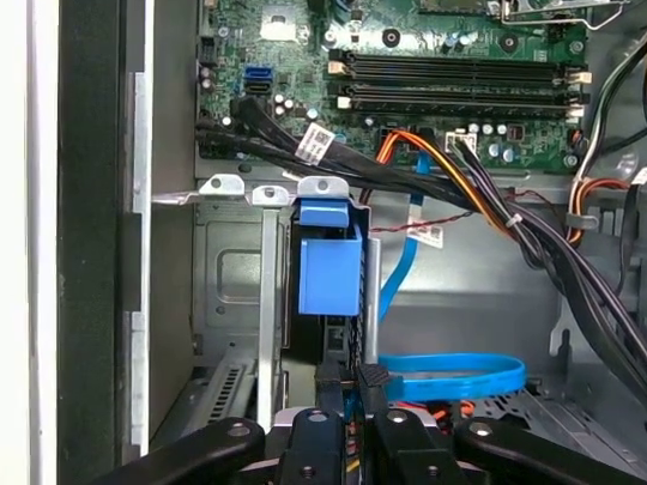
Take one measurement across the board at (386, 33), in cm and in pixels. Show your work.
Physical size ≈ 24.3 cm
Opposite edges: (202, 25), (585, 42)
Size in pixels = √((585 − 202)² + (42 − 25)²) = 383 px
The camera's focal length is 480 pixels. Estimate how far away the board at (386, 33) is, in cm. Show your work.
Distance = focal length × physical size / size in pixels = 480 × 24.3 / 383 = 30.5 cm
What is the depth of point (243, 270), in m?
0.315
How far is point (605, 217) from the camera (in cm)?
27.1
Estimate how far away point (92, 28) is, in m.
0.143
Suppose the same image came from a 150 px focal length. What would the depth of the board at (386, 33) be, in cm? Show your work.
Distance = focal length × physical size / size in pixels = 150 × 24.3 / 383 = 9.5 cm
